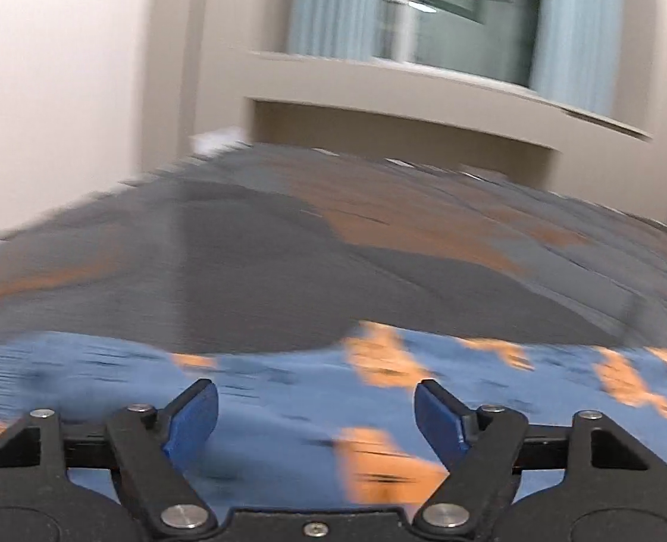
- What's the 3D distance the surface at (545,459) to the surface at (516,49)? (Unit: inches) A rough figure will do.
- about 110 inches
- In this picture, how far from the camera is the surface at (664,376)? (Unit: inches) A rough figure will do.
- about 11 inches
- What's the depth of the surface at (156,2) in this frame? (Unit: inches) A rough figure will do.
- about 65 inches
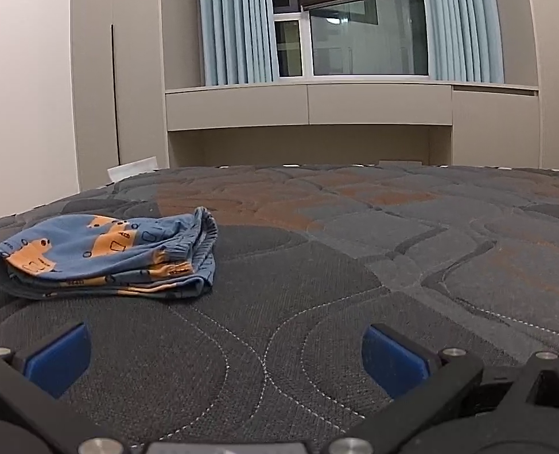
- What's the 3D distance the surface at (166,389) to the surface at (55,145)? (Unit: inches) A rough figure will do.
- about 81 inches
- In this picture, how far from the camera is the surface at (327,55)? (Unit: inches) A rough figure will do.
- about 98 inches
- What's the depth of the surface at (236,351) in this frame? (Unit: inches) A rough figure will do.
- about 11 inches
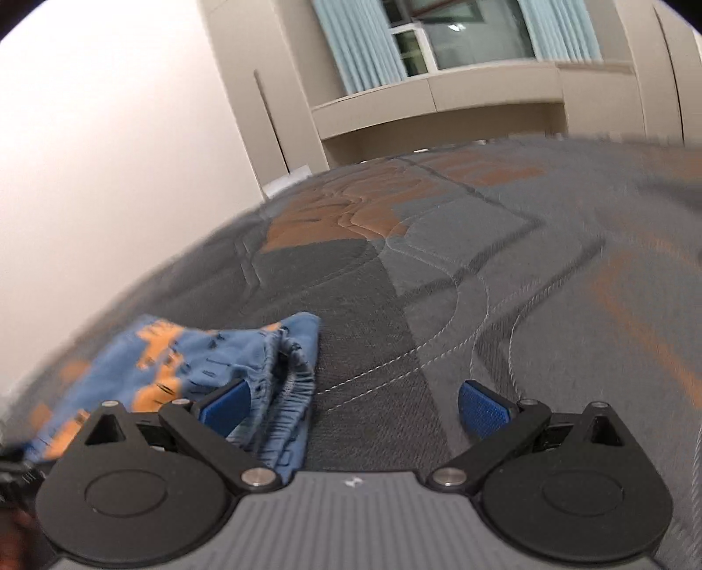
- What's the 3D distance the surface at (159,292) to the surface at (583,117)? (Unit: inches) A rough figure will do.
- about 71 inches
- In this picture, how far from the camera is the surface at (101,304)? (Unit: inches) A rough figure will do.
- about 46 inches
- What's the depth of the surface at (618,350) in this frame? (Unit: inches) A rough figure will do.
- about 6 inches
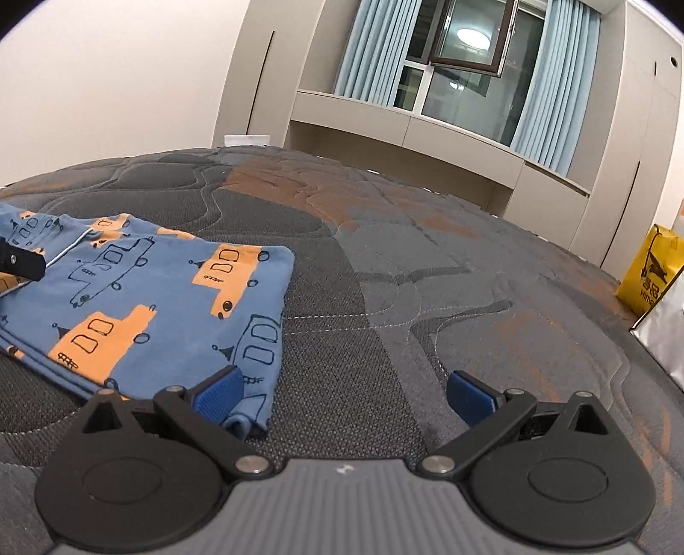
- What's the 3D distance the surface at (513,284) to the surface at (541,92)? (Unit: inches) A rough figure will do.
- about 79 inches
- In this picture, how far from the camera is the surface at (527,209)? (Unit: inches) A rough figure will do.
- about 59 inches
- What's the depth of the surface at (558,114) in this frame? (Unit: inches) A rough figure will do.
- about 60 inches
